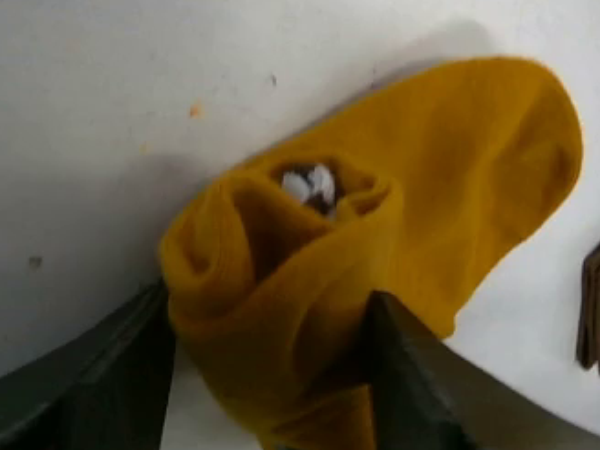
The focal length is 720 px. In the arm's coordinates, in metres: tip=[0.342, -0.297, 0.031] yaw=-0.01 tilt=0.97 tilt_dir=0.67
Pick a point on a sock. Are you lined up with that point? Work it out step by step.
Sock: at (452, 160)
Going straight down, the gripper lands at: (268, 303)
Offset right in the image ≈ 0.066 m
Offset up in the image ≈ 0.019 m
Image right, in the arm's axes = (cos(yaw), sin(yaw)) = (cos(-0.01), sin(-0.01)) = (1.000, -0.010)
Image up, in the arm's axes = (-sin(yaw), cos(yaw)) = (0.010, 1.000)
Move = offset right × image right + offset up × image up = 0.066 × (1.000, -0.010) + 0.019 × (0.010, 1.000) = (0.066, 0.018) m
Target = tip + move = (0.342, -0.297) + (0.066, 0.018) = (0.408, -0.279) m
Distance to move = √(0.066² + 0.018²) = 0.068 m
Lined up (within 0.02 m)? 0.068 ≥ 0.02, so no
